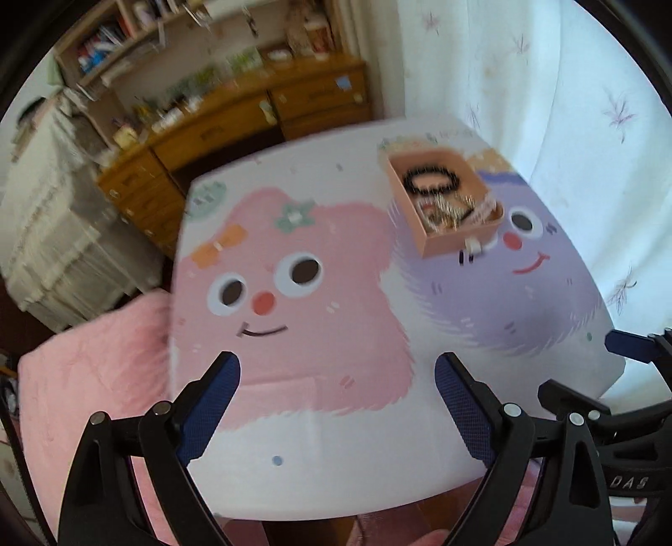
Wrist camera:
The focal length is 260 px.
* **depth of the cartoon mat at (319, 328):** 12 in
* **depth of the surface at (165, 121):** 27 in
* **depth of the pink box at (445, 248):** 12 in
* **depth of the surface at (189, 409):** 3 in
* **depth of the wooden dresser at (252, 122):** 30 in
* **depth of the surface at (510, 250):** 12 in
